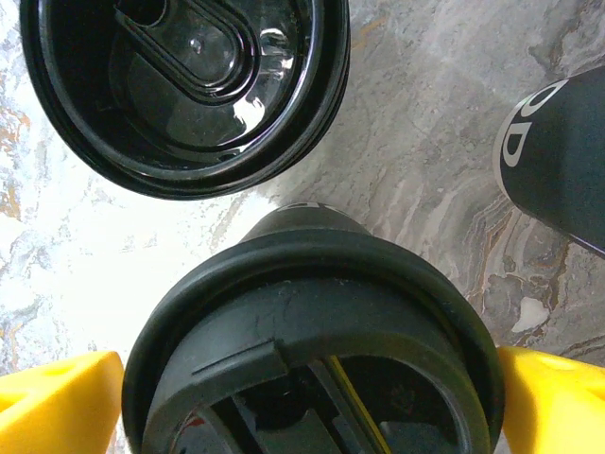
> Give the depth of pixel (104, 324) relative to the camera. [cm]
20.0 cm.
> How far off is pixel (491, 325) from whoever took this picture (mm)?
202 mm.
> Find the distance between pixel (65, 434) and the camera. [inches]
2.9 in.
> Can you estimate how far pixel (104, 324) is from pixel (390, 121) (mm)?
184 mm.
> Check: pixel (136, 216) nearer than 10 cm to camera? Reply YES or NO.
NO.
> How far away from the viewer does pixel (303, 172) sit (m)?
0.180 m.
